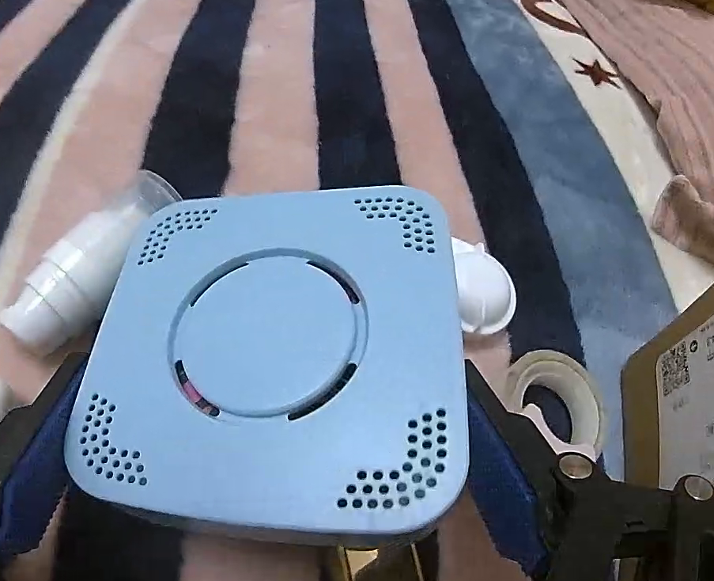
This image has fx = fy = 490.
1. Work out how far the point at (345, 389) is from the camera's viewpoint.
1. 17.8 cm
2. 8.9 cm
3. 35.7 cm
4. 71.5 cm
2
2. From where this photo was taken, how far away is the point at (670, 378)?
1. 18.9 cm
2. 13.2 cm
2
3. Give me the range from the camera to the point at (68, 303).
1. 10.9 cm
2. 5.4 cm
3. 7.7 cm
1
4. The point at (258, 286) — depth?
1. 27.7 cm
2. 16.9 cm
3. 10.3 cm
3
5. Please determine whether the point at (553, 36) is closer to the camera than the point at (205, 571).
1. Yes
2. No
2
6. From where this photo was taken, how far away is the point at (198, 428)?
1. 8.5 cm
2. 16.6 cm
1
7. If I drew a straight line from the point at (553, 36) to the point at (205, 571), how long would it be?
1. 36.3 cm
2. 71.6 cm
1
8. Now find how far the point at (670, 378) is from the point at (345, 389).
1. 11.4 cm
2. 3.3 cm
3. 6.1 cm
1
